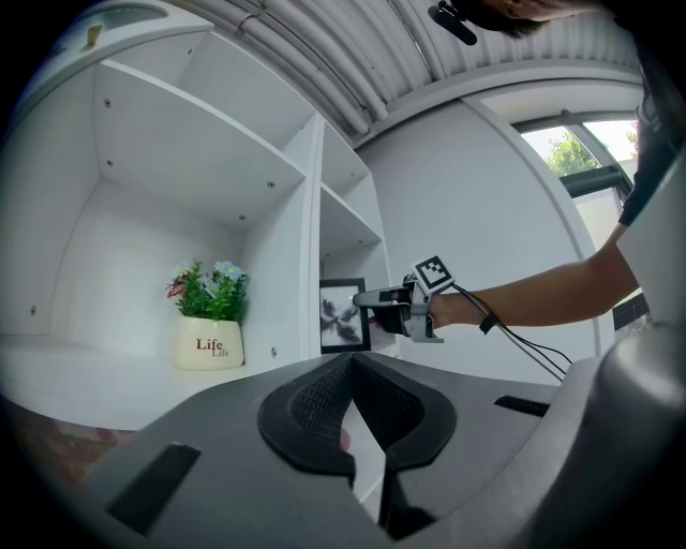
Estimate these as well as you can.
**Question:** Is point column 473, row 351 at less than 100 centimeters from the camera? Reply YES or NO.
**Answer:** YES

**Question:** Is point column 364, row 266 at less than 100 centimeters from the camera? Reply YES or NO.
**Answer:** YES

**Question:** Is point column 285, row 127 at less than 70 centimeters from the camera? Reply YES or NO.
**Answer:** YES

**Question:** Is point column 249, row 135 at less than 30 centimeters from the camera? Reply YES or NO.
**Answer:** YES

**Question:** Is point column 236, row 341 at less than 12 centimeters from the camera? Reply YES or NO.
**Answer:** NO

